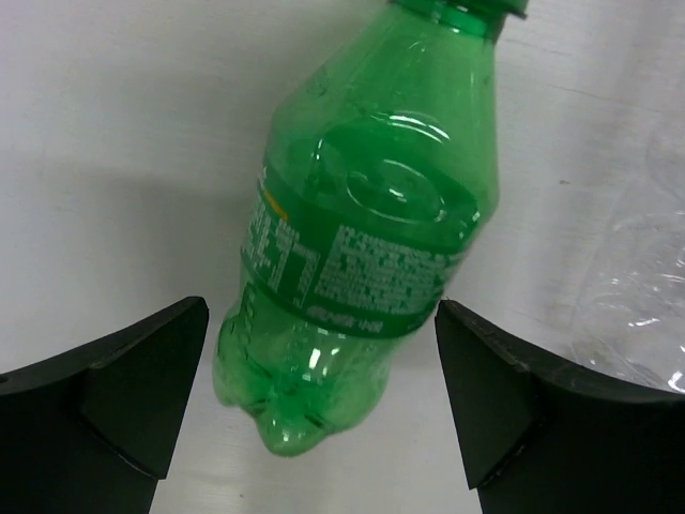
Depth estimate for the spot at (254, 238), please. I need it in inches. Around 4.3 in
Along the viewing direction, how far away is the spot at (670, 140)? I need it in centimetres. Around 13.6 cm
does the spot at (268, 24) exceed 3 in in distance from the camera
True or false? True
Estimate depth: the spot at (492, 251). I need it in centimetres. Around 16.2 cm
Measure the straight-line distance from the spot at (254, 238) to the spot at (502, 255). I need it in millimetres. Around 102 mm
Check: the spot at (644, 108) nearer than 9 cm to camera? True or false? False
